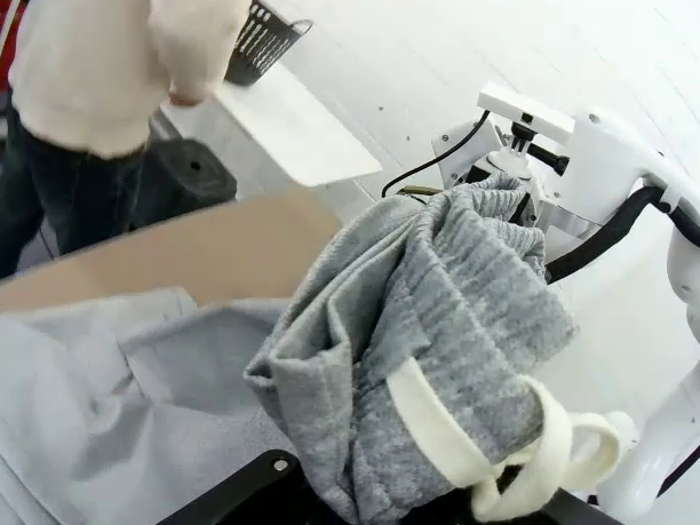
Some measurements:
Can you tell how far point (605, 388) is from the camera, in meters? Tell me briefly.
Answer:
That's 1.62 metres.
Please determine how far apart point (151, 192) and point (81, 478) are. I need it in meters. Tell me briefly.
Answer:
approx 0.93 metres
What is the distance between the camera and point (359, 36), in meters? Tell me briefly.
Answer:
I'd say 1.51 metres.
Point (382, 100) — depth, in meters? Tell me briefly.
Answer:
I'd estimate 1.56 metres.
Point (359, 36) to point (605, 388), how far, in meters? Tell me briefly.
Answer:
Around 1.90 metres.
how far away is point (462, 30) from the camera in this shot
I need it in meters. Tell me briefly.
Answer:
Approximately 1.39 metres.
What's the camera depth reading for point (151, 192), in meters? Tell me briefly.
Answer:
About 1.04 metres.
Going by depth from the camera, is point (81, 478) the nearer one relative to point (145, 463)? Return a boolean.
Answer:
true
